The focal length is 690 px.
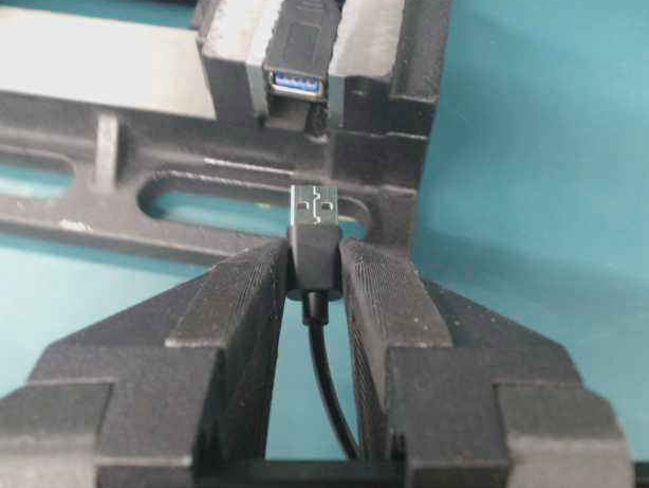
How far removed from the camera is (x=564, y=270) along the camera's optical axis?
22.3cm

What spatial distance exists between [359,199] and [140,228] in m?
0.07

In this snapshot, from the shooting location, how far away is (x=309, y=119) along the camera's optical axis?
21.6cm

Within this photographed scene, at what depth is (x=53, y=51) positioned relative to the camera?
0.742ft

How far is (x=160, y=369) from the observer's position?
0.08m

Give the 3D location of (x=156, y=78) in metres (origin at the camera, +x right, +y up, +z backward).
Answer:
(-0.054, 0.053, -0.222)

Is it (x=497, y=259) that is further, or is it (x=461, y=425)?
(x=497, y=259)

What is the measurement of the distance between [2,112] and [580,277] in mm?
196

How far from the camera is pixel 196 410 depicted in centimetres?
7.5

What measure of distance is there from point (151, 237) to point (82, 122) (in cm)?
4.8

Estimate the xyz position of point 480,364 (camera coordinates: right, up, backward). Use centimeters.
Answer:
(1.9, -1.5, -8.5)

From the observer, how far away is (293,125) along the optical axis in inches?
8.40

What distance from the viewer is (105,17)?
0.909 feet

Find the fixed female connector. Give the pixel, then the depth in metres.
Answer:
(297, 72), 0.190 metres

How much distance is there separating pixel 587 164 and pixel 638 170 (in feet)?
0.06

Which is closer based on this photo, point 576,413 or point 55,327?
point 576,413

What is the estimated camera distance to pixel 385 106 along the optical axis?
199mm

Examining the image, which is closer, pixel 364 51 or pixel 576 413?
pixel 576 413
